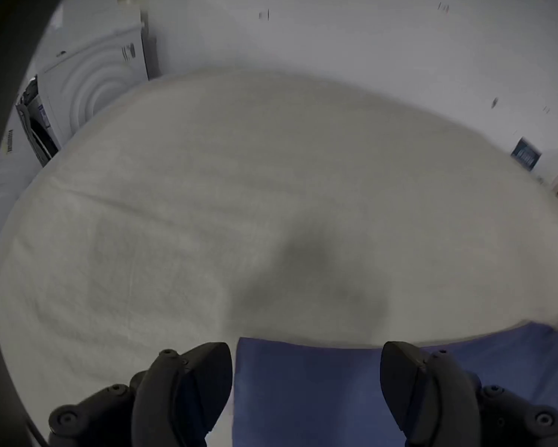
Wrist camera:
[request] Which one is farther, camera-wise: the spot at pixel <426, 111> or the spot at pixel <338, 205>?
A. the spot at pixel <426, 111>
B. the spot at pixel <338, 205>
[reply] A
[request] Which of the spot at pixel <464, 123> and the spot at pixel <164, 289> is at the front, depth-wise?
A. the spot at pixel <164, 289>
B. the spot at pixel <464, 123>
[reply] A
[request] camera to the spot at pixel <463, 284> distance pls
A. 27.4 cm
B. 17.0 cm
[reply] B
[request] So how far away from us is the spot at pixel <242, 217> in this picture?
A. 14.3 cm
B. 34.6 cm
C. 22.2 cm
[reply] C
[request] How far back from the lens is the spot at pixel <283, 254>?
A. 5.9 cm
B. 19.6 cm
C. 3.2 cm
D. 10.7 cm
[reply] B
